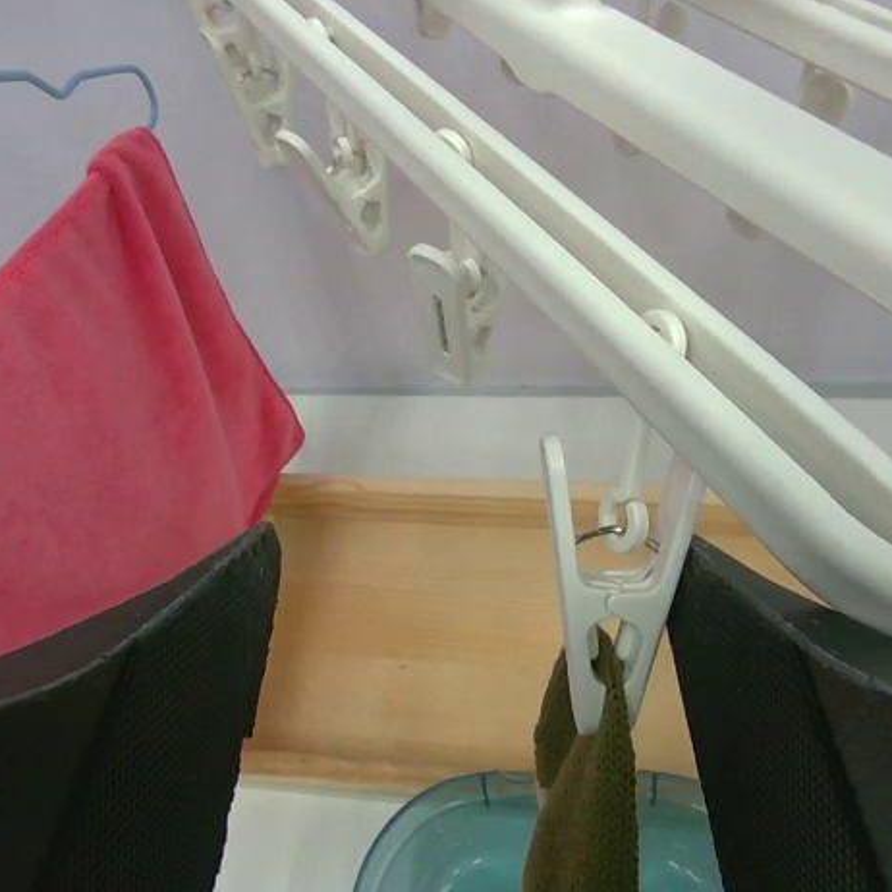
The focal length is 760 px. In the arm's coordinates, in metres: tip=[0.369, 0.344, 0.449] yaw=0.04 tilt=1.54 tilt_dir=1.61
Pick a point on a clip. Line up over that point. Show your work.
Clip: pixel (636, 597)
Going straight down, the gripper lands at: (547, 876)
Error right in the picture ≈ 0.030 m
Error up in the picture ≈ -0.022 m (measured parallel to the ground, though from here the point appears above the landing spot)
Picture right, in the arm's axes = (cos(yaw), sin(yaw)) = (cos(0.04), sin(0.04)) = (0.999, 0.040)
Picture up, in the arm's axes = (-sin(yaw), cos(yaw)) = (-0.040, 0.999)
Move = error right · picture right + error up · picture up = 0.030 · (0.999, 0.040) + (-0.022) · (-0.040, 0.999) = (0.031, -0.021) m
New position = tip + move = (0.369, 0.344) + (0.031, -0.021) = (0.400, 0.323) m
Length of the move = √(0.031² + (-0.021)²) = 0.037 m
Lined up before moving (within 0.02 m)? 0.037 ≥ 0.02, so no
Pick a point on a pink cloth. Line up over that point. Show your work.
Pink cloth: pixel (91, 429)
Going straight down, the gripper lands at: (547, 876)
Error right in the picture ≈ -0.214 m
Error up in the picture ≈ 0.171 m
Picture right, in the arm's axes = (cos(yaw), sin(yaw)) = (cos(0.04), sin(0.04)) = (0.999, 0.040)
Picture up, in the arm's axes = (-sin(yaw), cos(yaw)) = (-0.040, 0.999)
Move = error right · picture right + error up · picture up = -0.214 · (0.999, 0.040) + 0.171 · (-0.040, 0.999) = (-0.221, 0.162) m
New position = tip + move = (0.369, 0.344) + (-0.221, 0.162) = (0.148, 0.506) m
Length of the move = √((-0.221)² + 0.162²) = 0.274 m
Lined up before moving (within 0.02 m)? 0.274 ≥ 0.02, so no
